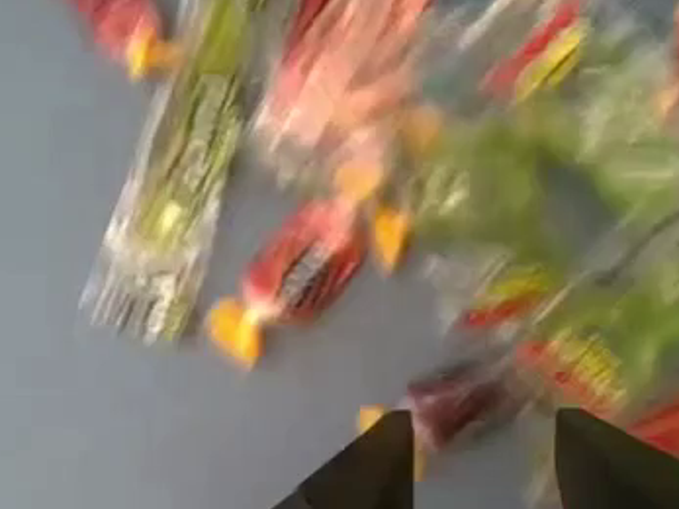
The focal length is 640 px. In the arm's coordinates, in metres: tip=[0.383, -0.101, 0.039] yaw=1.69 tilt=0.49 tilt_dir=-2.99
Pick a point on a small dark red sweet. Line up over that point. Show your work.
Small dark red sweet: pixel (452, 404)
Where the gripper would land: (474, 444)
Error right in the image ~ -0.005 m
Error up in the image ~ 0.010 m
Image right, in the arm's axes = (cos(yaw), sin(yaw)) = (cos(1.69), sin(1.69)) = (-0.119, 0.993)
Image up, in the arm's axes = (-sin(yaw), cos(yaw)) = (-0.993, -0.119)
Move = error right * image right + error up * image up = -0.005 * (-0.119, 0.993) + 0.010 * (-0.993, -0.119) = (-0.009, -0.006) m
Target = tip + move = (0.383, -0.101) + (-0.009, -0.006) = (0.374, -0.107) m
Length of the move = sqrt((-0.009)**2 + (-0.006)**2) = 0.011 m
Lined up before the move (within 0.02 m)? 0.011 < 0.02, so yes
